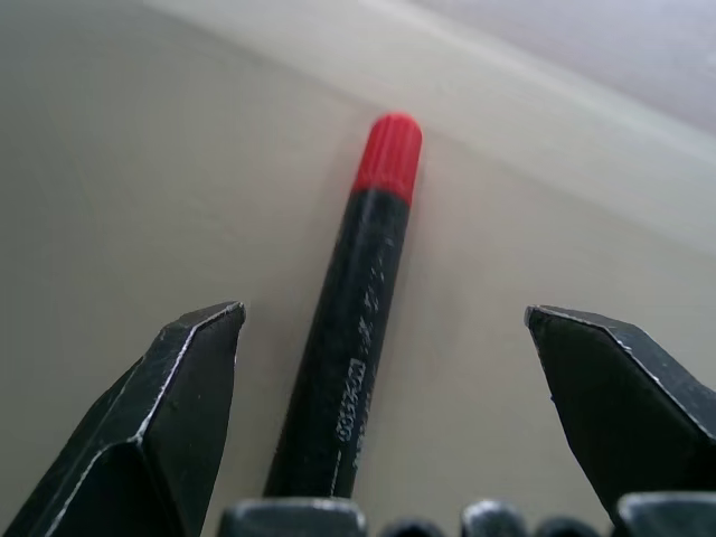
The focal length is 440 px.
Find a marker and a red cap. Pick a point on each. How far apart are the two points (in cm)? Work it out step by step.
Marker: pixel (317, 455), depth ≈ 9.0 cm
Red cap: pixel (388, 165), depth ≈ 12.7 cm
Gap across the image ≈ 7.0 cm
Depth gap = 12.7 - 9.0 = 3.7 cm
Straight-line distance = √(gap across the image² + depth gap²) = √(7.0² + 3.7²) = 7.9 cm
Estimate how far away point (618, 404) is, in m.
0.069
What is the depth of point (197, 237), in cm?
11.6
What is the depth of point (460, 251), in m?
0.132
